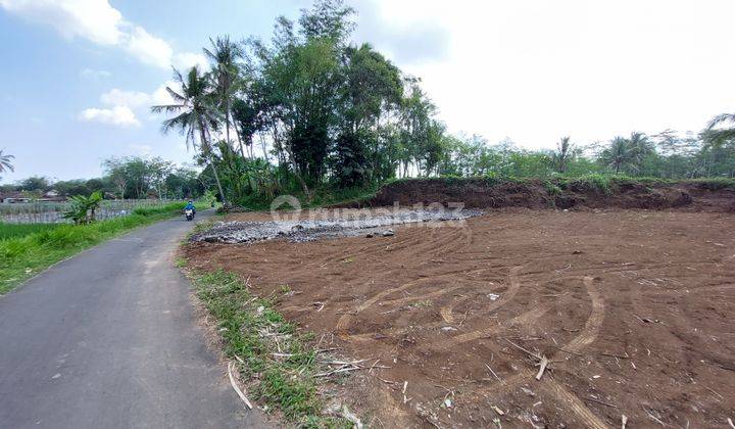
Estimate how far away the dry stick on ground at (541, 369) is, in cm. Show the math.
Edges: (546, 357), (538, 380)
True size ≈ 19.0 cm
Apparent size = √((546 - 538)² + (380 - 357)²) = 24 px
Focal length ≈ 300 px
Depth = focal length × true size / apparent size = 300 × 19.0 / 24 = 237.5 cm
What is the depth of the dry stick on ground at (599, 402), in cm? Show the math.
Edges: (586, 398), (617, 406)
True size ≈ 21.2 cm
Apparent size = √((617 - 586)² + (406 - 398)²) = 32 px
Depth = focal length × true size / apparent size = 300 × 21.2 / 32 = 198.8 cm
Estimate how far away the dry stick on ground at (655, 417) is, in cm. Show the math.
Edges: (643, 408), (665, 426)
True size ≈ 17.9 cm
Apparent size = √((665 - 643)² + (426 - 408)²) = 28 px
Depth = focal length × true size / apparent size = 300 × 17.9 / 28 = 191.8 cm
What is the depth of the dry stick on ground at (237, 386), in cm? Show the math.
Edges: (227, 362), (250, 409)
True size ≈ 39.6 cm
Apparent size = √((250 - 227)² + (409 - 362)²) = 52 px
Depth = focal length × true size / apparent size = 300 × 39.6 / 52 = 228.5 cm
